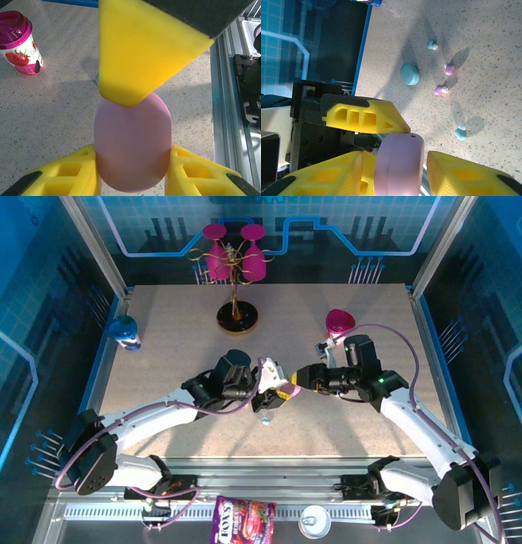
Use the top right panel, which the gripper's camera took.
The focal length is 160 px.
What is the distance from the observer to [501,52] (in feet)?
0.770

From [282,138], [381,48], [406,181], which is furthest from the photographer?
[381,48]

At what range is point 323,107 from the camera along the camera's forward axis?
0.126 meters

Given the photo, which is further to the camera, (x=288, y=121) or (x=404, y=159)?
(x=288, y=121)

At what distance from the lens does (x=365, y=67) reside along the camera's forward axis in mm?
653

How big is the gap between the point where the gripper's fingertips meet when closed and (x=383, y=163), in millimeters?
7

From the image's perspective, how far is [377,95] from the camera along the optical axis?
545 mm

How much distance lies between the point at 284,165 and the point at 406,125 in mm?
119

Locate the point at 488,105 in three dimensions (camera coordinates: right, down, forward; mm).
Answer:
(148, 10, 245)

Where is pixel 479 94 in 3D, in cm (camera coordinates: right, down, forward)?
(14.2, -0.8, 25.7)

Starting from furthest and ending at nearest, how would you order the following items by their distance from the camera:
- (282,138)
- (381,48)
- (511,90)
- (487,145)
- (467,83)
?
(381,48), (467,83), (487,145), (511,90), (282,138)

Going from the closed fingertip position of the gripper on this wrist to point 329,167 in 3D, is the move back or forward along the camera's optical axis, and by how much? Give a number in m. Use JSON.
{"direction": "back", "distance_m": 0.022}

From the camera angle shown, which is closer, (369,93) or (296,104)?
(296,104)

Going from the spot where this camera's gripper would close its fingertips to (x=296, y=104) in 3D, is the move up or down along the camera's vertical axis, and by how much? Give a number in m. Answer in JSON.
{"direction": "up", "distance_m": 0.030}

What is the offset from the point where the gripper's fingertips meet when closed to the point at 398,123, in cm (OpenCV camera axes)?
(0.3, -1.7, 2.5)

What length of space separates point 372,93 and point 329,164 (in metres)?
0.515

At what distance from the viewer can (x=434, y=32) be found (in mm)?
351

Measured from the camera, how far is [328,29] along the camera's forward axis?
2.160 ft

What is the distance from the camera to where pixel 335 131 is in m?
0.164

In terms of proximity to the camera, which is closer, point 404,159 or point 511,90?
point 404,159

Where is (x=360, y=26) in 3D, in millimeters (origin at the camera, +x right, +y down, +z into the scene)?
(-146, -329, 719)

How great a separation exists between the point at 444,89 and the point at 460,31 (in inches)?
4.38

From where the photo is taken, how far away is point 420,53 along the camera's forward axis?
0.382 m

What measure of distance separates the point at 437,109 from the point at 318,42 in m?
0.574

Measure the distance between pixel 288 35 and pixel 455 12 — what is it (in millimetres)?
596

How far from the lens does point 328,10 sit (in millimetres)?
637

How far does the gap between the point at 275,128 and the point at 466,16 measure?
0.329 meters
